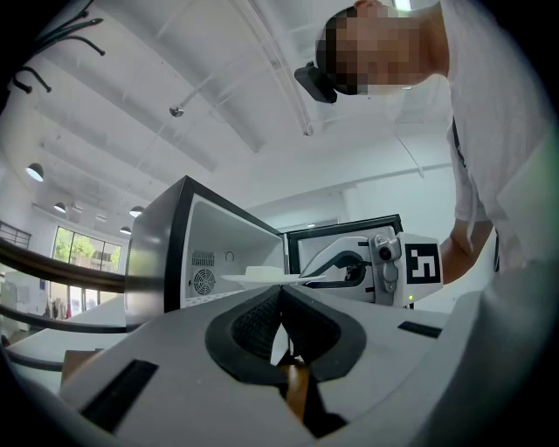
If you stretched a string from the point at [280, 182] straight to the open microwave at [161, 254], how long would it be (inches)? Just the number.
92.3
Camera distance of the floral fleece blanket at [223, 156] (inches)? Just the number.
not in frame
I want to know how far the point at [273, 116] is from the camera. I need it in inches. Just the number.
81.0
